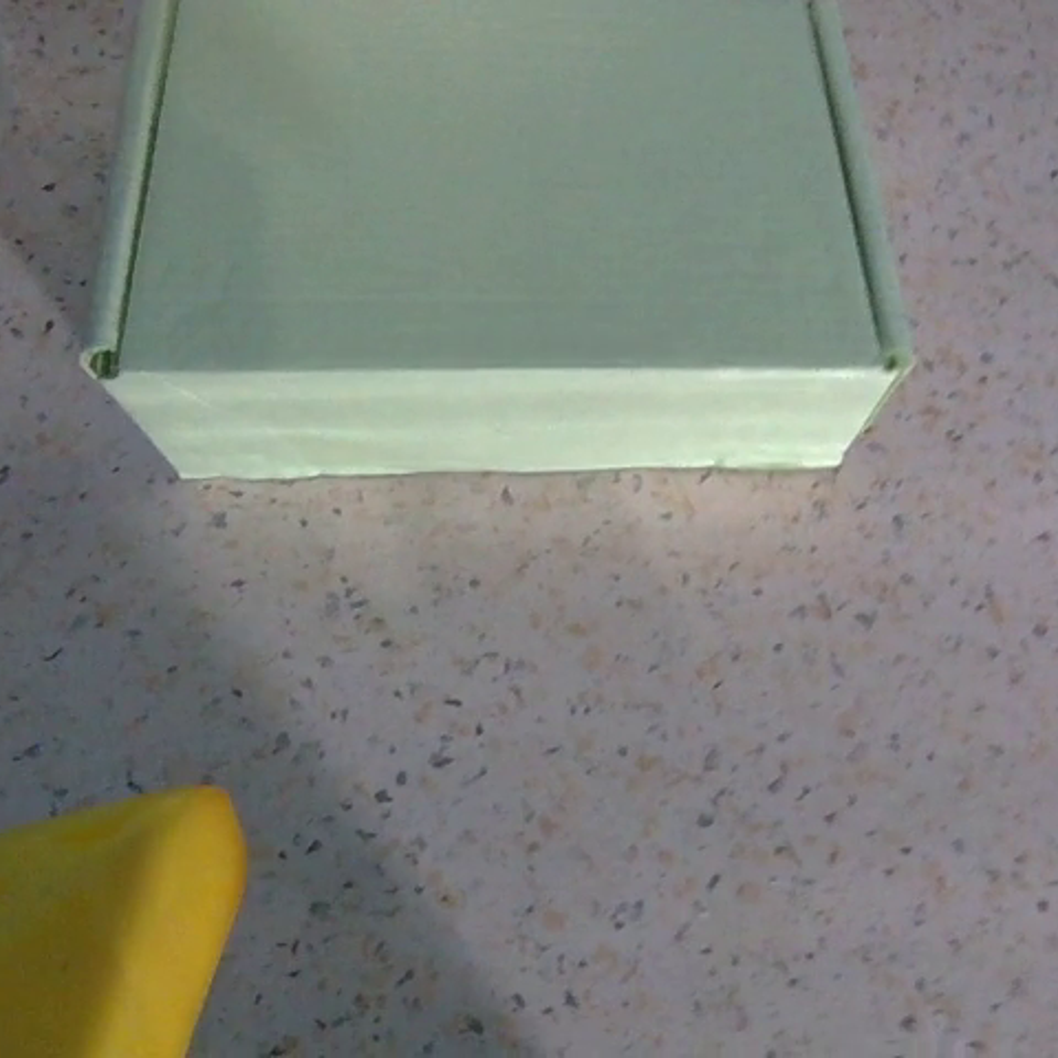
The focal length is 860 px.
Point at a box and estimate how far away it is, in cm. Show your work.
Position in the image: (472, 232)
Edge pixels: (106, 239), (887, 239)
Size in pixels = 887 - 106 = 781 px
Physical size ~ 14.9 cm
Depth = focal length * physical size / size in pixels = 860 * 14.9 / 781 = 16.4 cm
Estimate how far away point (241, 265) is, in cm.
15.6
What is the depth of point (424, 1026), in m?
0.150
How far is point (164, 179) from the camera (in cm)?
16.1
